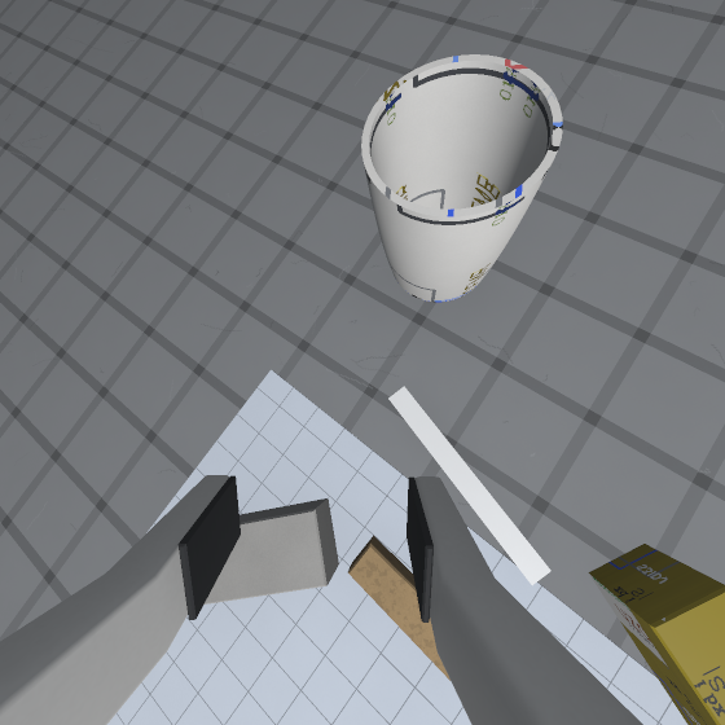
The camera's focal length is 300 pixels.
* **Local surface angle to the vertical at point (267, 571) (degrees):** 90
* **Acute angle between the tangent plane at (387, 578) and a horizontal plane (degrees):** 0
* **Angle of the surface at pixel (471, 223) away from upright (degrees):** 0
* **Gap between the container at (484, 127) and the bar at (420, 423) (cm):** 5.1
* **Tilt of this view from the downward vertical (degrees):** 15
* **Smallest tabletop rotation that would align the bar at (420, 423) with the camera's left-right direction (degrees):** 53
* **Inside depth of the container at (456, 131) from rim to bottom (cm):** 7.4
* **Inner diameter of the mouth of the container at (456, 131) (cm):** 6.1
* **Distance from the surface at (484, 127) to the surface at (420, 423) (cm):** 13.7
